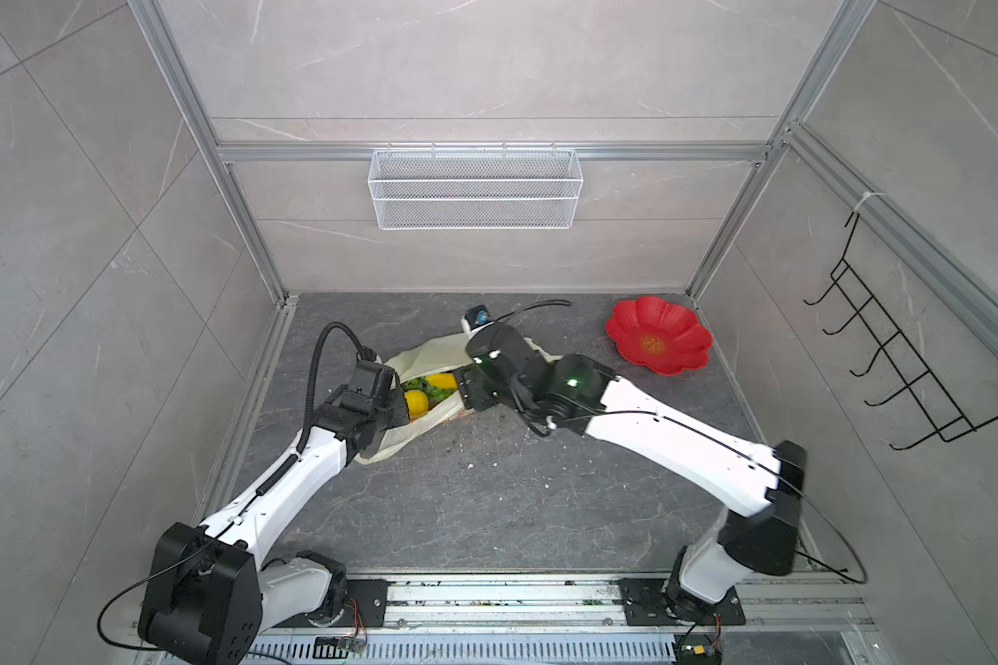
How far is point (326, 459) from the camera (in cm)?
54.8
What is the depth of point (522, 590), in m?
0.77
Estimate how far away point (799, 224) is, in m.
0.88
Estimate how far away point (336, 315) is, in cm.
119.3
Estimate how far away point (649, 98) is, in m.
0.87
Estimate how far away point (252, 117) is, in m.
0.90
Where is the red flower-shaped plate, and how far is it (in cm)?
(654, 332), 114.5 cm
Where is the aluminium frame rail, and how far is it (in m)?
(163, 39), 0.766 m
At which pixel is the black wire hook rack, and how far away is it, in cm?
(883, 334), 72.2 cm
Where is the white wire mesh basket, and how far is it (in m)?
(405, 195), 0.955 m
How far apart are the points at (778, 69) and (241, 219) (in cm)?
117.9
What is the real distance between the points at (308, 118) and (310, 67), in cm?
10.3
